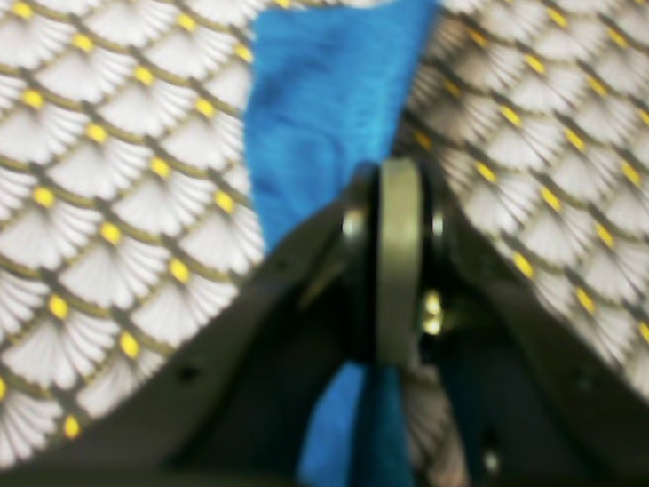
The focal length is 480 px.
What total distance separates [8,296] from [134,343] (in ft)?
0.14

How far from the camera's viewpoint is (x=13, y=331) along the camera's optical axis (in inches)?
6.37

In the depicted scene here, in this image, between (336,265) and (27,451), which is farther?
(27,451)

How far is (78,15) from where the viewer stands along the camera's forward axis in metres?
0.19

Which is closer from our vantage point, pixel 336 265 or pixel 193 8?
pixel 336 265

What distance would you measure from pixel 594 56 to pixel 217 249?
167mm

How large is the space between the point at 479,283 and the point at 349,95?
114mm

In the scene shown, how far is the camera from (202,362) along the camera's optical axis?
6.9 cm

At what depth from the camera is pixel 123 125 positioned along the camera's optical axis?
7.00 inches

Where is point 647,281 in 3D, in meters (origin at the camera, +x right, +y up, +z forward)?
(0.117, -0.014, 0.162)

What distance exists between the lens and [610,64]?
0.599 feet

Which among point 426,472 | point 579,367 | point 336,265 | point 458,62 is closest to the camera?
point 579,367

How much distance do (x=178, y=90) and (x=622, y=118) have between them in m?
0.17

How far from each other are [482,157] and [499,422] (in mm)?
123

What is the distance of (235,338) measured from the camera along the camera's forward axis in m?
0.07

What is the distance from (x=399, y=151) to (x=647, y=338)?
11.1cm

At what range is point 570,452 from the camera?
53 mm

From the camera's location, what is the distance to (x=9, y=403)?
6.19 inches

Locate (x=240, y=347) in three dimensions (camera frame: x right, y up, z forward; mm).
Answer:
(-11, -14, 70)

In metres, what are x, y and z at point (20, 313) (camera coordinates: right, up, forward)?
(-0.093, -0.021, 0.163)

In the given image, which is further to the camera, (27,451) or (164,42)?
(164,42)

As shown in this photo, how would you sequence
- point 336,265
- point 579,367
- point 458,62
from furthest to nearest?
1. point 458,62
2. point 336,265
3. point 579,367

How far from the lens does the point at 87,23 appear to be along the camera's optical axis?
0.19 metres
